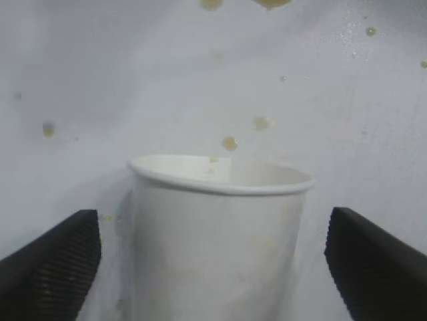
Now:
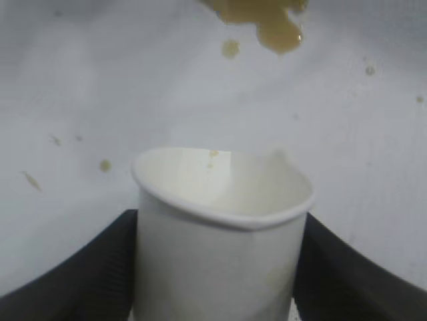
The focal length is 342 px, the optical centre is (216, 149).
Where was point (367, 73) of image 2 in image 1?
[367, 33]
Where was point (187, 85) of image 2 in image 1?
[154, 37]
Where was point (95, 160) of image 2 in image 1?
[37, 123]
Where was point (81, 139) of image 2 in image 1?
[20, 96]
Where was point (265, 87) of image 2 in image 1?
[248, 44]
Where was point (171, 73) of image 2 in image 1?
[135, 21]
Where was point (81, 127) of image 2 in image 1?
[21, 81]
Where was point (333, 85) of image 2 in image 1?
[327, 46]
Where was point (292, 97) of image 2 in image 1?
[280, 57]
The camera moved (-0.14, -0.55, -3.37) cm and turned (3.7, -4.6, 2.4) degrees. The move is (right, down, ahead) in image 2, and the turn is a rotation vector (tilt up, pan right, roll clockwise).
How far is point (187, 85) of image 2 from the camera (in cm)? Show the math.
Same point in image 1: (154, 37)
Lens distortion: small
With the camera's turn undone = (154, 37) rotated by (-3.7, 4.6, -2.4) degrees = (179, 64)
Shift in y = 64 - 85 = -21 px
Pixels from centre = 64 - 149 = -85 px
Depth = (focal length × move down - pixels from centre × move ahead) / shift = (342 × (-0.55) - (-85) × (-3.37)) / (-21) = (-188.1 - 286.45) / (-21) = -474.55 / (-21) = 22.6 cm
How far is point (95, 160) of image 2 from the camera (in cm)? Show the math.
Same point in image 1: (37, 123)
Lens distortion: small
With the camera's turn undone = (37, 123) rotated by (-3.7, 4.6, -2.4) degrees = (71, 152)
Shift in x = 71 - 95 = -24 px
Pixels from centre = 71 - 216 = -145 px
Depth = (focal length × move right - pixels from centre × move ahead) / shift = (342 × (-0.14) - (-145) × (-3.37)) / (-24) = (-47.88 - 488.65) / (-24) = -536.53 / (-24) = 22.4 cm
